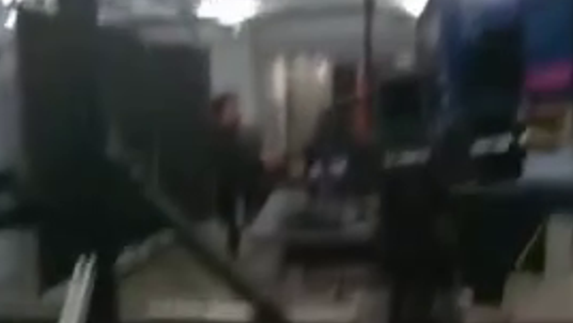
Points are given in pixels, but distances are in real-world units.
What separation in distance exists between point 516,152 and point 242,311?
1.382 ft

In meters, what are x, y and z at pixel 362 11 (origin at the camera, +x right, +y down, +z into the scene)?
(0.479, -0.929, 4.506)

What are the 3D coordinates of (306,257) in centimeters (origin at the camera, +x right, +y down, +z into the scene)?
(3.4, 16.1, 114.8)

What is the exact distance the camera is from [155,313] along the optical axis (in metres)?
0.873

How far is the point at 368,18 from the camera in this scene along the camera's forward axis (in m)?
4.517

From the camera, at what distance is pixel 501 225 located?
1.163 m

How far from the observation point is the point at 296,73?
4.526 meters

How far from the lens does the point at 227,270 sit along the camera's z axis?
775 mm

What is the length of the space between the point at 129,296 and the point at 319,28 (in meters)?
3.756

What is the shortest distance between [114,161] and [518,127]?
431 millimetres

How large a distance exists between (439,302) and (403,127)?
235 mm

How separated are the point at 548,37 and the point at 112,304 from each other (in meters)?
0.772

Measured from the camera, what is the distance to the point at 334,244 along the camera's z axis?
1.123m

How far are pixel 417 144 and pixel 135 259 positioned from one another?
36.8cm

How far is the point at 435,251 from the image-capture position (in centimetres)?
74.2

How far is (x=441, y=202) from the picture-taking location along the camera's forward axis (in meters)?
0.724

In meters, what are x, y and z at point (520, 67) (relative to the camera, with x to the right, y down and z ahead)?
(0.386, -0.152, 1.166)

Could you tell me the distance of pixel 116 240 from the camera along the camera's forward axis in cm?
78.8
